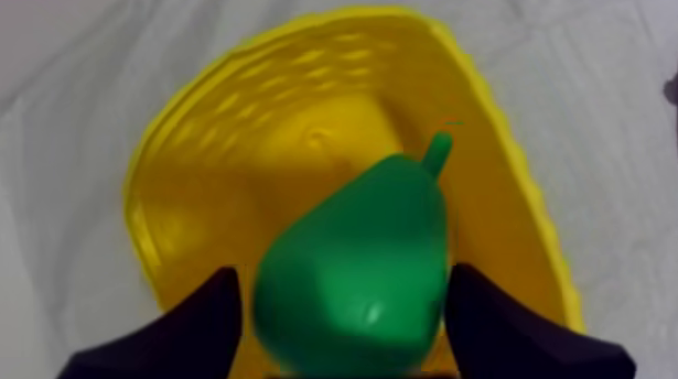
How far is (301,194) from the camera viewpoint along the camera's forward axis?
0.308 m

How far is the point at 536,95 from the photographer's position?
0.895 ft

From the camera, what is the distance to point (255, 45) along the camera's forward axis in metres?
0.196

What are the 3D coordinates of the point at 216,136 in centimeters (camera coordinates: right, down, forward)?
(-7.7, -3.4, 25.9)

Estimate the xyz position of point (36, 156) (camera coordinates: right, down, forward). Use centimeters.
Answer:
(-32.1, -3.6, 37.0)

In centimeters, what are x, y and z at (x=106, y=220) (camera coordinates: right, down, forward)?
(-21.2, 2.8, 34.8)

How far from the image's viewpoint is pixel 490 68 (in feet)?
0.918

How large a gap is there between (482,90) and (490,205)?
0.073 meters

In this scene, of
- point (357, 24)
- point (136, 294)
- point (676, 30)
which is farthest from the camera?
point (136, 294)

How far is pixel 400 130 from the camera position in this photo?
0.958 ft

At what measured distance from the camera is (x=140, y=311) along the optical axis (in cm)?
34.0

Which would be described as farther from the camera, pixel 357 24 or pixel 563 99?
pixel 563 99

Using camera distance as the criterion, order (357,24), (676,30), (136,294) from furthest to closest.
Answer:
(136,294) → (676,30) → (357,24)

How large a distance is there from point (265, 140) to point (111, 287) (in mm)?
205

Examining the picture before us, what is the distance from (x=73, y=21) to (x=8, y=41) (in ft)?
0.239

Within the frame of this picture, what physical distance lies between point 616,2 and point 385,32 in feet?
0.688

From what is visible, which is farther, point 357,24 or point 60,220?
point 60,220

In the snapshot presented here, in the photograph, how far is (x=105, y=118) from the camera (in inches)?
13.71

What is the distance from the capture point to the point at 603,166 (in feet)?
0.860

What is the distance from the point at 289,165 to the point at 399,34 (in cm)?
13.9

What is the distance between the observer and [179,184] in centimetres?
24.4

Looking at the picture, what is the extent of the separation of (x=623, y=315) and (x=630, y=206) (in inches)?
3.21

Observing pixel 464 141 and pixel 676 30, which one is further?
pixel 676 30
